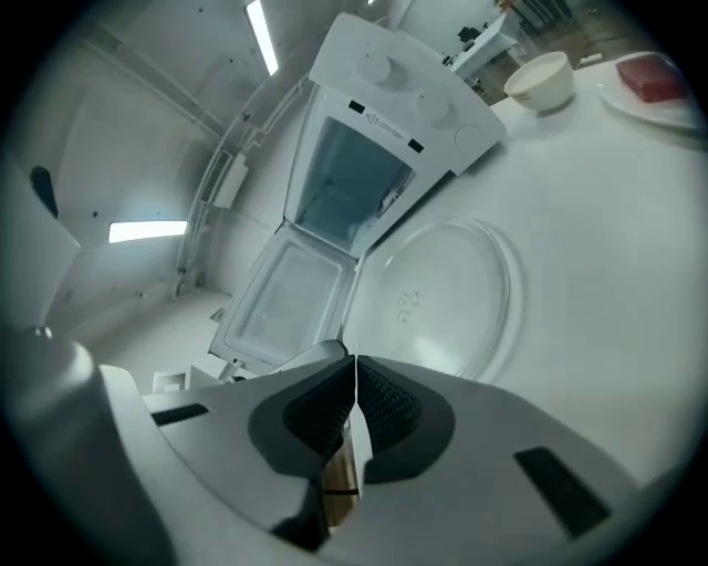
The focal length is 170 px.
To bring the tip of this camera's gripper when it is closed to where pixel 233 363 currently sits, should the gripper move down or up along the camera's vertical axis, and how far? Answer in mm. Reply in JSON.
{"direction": "down", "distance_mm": 109}

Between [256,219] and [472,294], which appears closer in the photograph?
[472,294]

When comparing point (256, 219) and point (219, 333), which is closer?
point (219, 333)

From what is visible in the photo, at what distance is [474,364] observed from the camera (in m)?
0.109

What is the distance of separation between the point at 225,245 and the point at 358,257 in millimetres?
3605

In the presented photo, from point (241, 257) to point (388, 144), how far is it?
142.18 inches

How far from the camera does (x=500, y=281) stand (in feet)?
0.380

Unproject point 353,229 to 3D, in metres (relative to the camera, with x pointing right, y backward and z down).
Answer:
(-0.014, -0.507, -0.154)

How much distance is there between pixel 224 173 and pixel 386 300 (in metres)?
3.291

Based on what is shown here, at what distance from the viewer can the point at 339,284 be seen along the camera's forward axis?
1.372 ft

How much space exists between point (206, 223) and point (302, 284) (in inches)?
144.19

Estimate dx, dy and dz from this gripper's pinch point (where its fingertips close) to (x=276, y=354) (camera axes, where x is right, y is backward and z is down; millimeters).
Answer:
(-158, -194, 99)

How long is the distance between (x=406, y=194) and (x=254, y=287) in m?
0.356

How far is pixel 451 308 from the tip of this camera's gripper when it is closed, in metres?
0.111

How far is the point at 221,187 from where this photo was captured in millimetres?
2082

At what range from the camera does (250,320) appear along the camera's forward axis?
302 millimetres

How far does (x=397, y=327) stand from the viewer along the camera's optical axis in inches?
8.40

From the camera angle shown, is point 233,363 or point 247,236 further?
point 247,236

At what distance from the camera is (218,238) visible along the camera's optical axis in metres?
2.741

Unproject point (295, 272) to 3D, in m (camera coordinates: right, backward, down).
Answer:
(-0.150, -0.389, -0.015)

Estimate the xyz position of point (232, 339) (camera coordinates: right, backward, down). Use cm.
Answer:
(-24.3, -27.0, 11.9)

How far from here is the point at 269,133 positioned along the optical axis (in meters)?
2.448

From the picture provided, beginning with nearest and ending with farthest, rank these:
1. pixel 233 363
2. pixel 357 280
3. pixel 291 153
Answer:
pixel 233 363 → pixel 357 280 → pixel 291 153

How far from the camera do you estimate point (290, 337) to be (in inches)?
12.92

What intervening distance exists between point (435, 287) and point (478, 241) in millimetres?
69

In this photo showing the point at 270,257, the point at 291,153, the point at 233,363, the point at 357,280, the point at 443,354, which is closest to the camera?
the point at 443,354

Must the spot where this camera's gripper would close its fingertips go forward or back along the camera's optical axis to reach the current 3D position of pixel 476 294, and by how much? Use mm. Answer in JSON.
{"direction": "forward", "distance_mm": 26}
